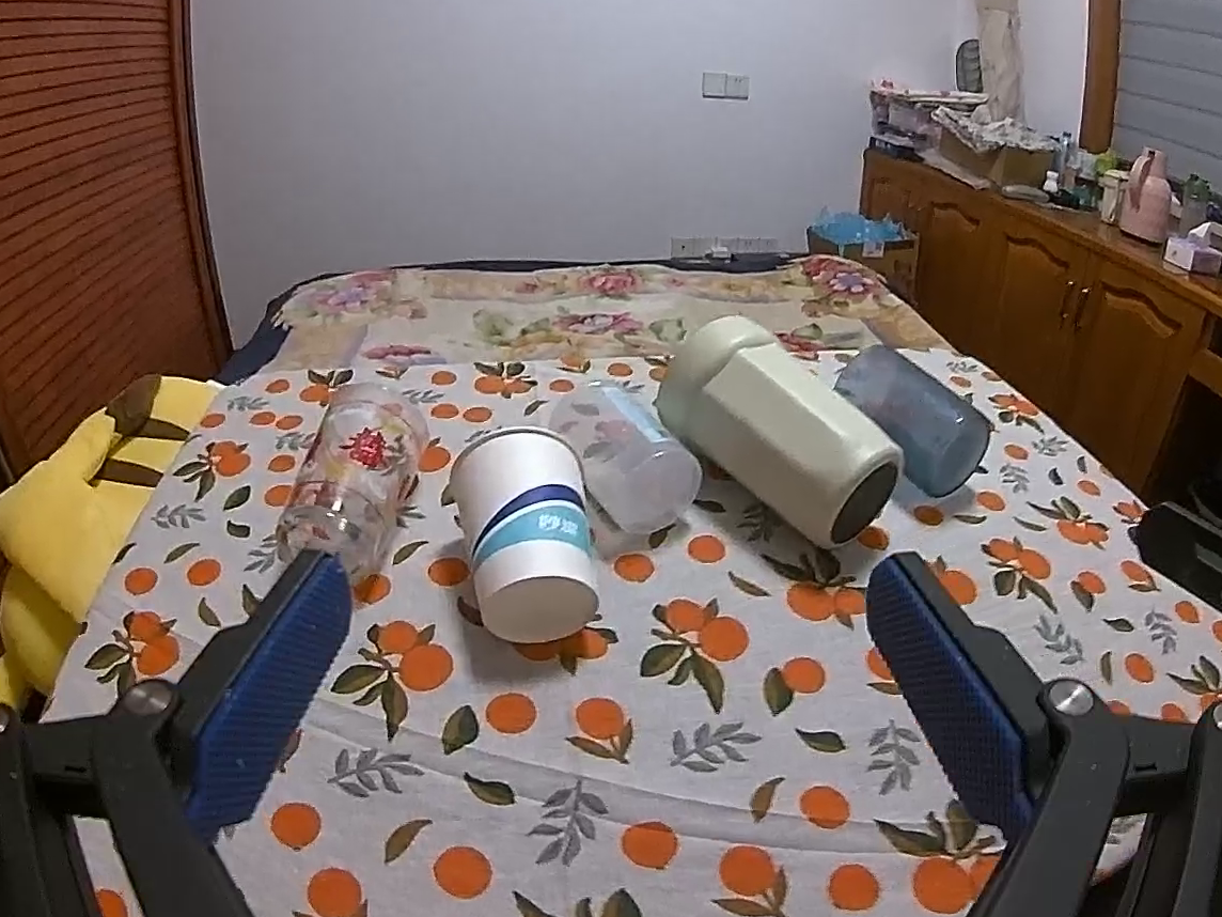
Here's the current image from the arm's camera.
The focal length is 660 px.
Turned a quarter turn counterclockwise, would the red flower at pixel (365,446) sit above the blue translucent cup at pixel (914,429) in the picture?
Answer:
No
Would cropping away the left half of this picture keep the part of the yellow cloth at pixel (73,509) in view?
Answer:
No
Is the blue translucent cup at pixel (914,429) closer to the left or right edge of the photo?
Answer:
Right
If I flick the cluttered wooden sideboard at pixel (1096,306) sideways toward whichever left-or-right border of the image is closest, does it go right or left?
Answer:
Right
Suppose the picture is spun 180°: on which side of the red flower at pixel (365,446) does the large cream cup at pixel (776,445) land, left or right?
Answer:
Left
